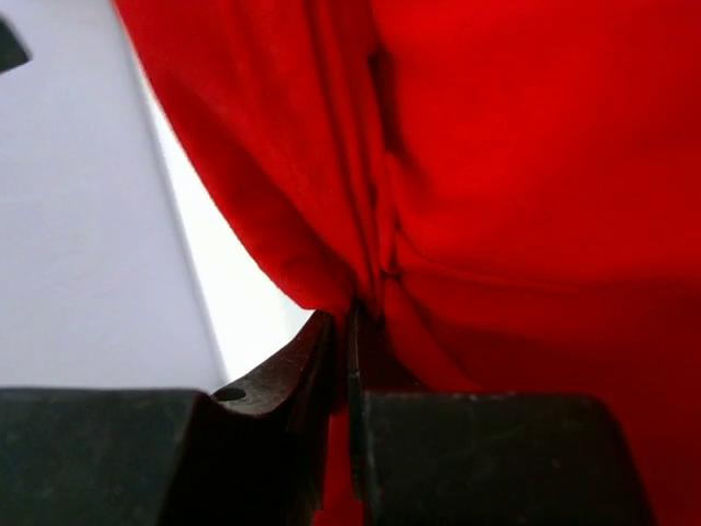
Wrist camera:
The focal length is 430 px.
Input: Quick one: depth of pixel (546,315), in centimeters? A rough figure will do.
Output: 9 cm
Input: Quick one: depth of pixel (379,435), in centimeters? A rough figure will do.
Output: 3 cm
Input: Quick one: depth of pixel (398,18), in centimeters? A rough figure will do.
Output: 9 cm
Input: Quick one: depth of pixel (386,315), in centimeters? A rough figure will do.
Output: 12 cm
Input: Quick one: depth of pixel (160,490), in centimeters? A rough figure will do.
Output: 3 cm
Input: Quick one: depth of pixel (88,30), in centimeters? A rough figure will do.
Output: 48 cm
